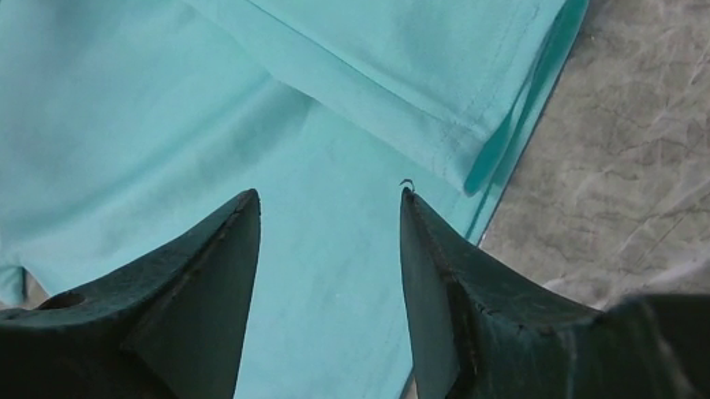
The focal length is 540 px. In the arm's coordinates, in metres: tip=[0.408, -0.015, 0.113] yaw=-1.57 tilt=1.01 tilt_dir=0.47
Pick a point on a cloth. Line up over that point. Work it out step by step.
Cloth: at (194, 25)
Spot straight below the gripper: (447, 182)
Error right in the image ≈ -0.178 m
Error up in the image ≈ 0.084 m
Image right, in the arm's axes = (cos(yaw), sin(yaw)) = (cos(-1.57), sin(-1.57)) = (0.001, -1.000)
Image up, in the arm's axes = (-sin(yaw), cos(yaw)) = (1.000, 0.001)
Move = error right · image right + error up · image up = -0.178 · (0.001, -1.000) + 0.084 · (1.000, 0.001) = (0.084, 0.178) m
Target = tip + move = (0.408, -0.015) + (0.084, 0.178) = (0.492, 0.163) m
Distance to move = √(0.084² + 0.178²) = 0.197 m
Lined up before moving (within 0.02 m)? 0.197 ≥ 0.02, so no
